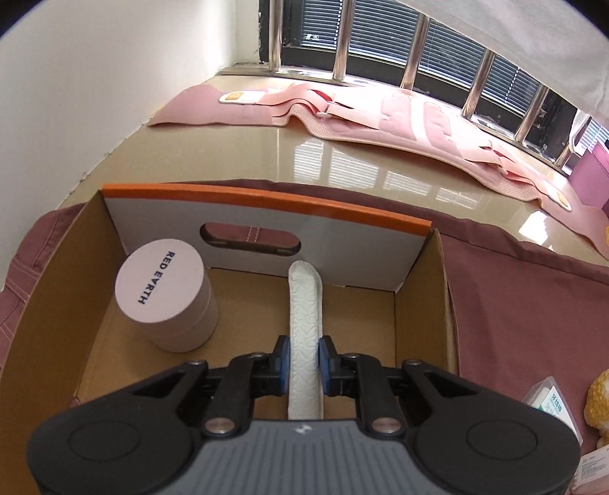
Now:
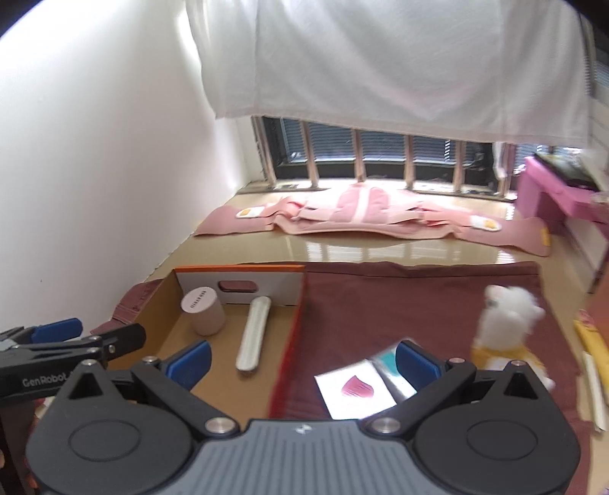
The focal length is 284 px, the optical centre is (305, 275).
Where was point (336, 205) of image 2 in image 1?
[380, 111]
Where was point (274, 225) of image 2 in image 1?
[290, 119]
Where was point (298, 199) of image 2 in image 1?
[322, 90]
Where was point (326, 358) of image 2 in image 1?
hidden
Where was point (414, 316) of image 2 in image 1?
[537, 330]
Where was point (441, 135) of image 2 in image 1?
[535, 76]
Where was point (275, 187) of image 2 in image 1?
[278, 70]
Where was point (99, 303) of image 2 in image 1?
out of view
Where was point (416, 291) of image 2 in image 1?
[531, 285]
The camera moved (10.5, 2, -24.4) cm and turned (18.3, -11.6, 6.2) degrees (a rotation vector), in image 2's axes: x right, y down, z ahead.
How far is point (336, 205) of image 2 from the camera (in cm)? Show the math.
Same point in image 1: (380, 111)
Lens distortion: too large to triangulate
Estimated depth ≈ 66.4 cm
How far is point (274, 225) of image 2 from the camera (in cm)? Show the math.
Same point in image 1: (290, 119)
Lens distortion: too large to triangulate
Estimated depth ≈ 64.5 cm
